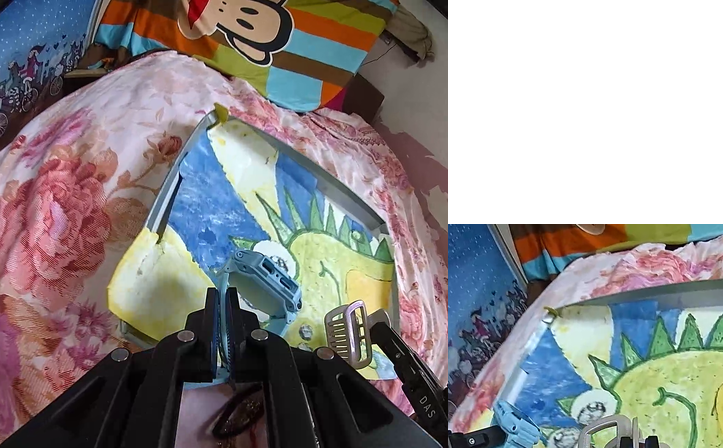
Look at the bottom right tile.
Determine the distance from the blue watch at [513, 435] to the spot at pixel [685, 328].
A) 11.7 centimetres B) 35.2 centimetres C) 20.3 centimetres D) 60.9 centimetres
C)
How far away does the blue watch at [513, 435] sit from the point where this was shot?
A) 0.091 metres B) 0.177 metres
B)
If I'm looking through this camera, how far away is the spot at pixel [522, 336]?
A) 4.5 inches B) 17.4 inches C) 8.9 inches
B)
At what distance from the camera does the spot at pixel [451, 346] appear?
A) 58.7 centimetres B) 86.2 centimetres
B)
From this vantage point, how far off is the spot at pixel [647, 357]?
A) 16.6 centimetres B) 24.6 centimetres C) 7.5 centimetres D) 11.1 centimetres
B)
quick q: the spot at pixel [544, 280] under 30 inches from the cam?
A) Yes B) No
B)
